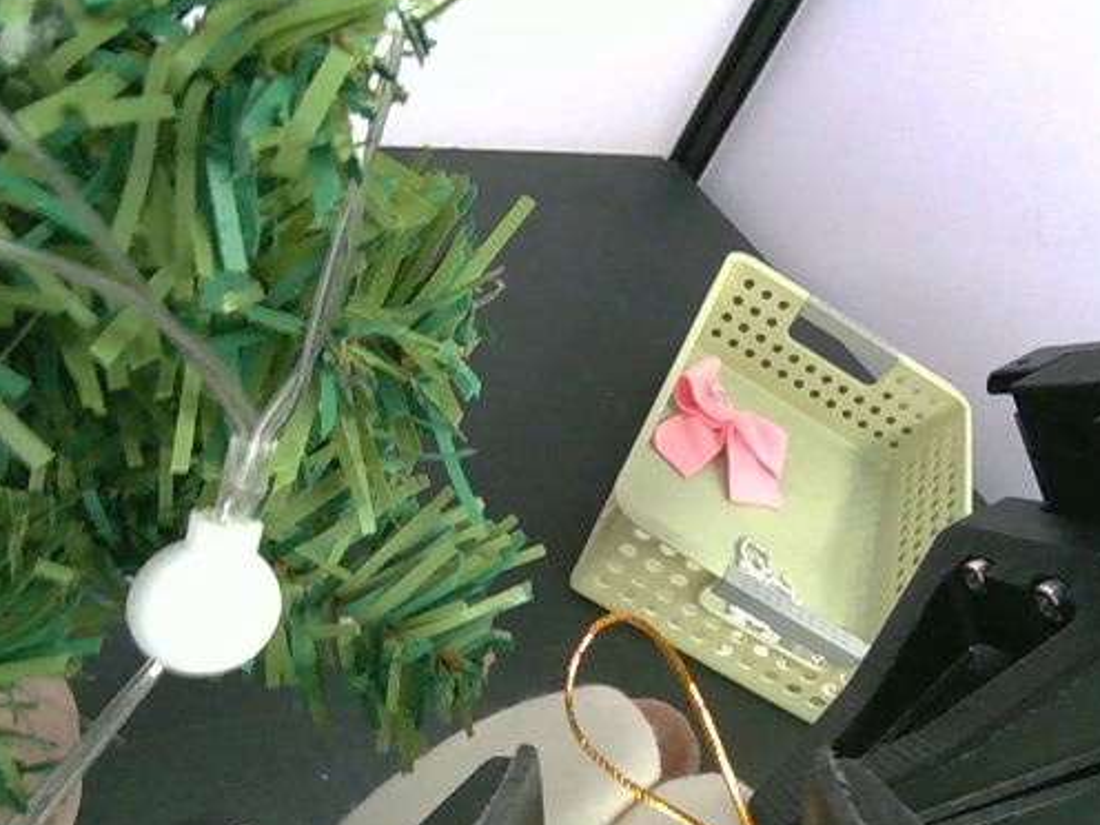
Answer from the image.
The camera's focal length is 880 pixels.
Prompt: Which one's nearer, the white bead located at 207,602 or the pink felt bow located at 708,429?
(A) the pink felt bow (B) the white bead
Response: (B) the white bead

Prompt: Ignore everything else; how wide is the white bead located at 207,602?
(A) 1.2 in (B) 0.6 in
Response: (B) 0.6 in

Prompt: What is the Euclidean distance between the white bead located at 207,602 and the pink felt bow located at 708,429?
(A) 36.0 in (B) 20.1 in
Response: (B) 20.1 in

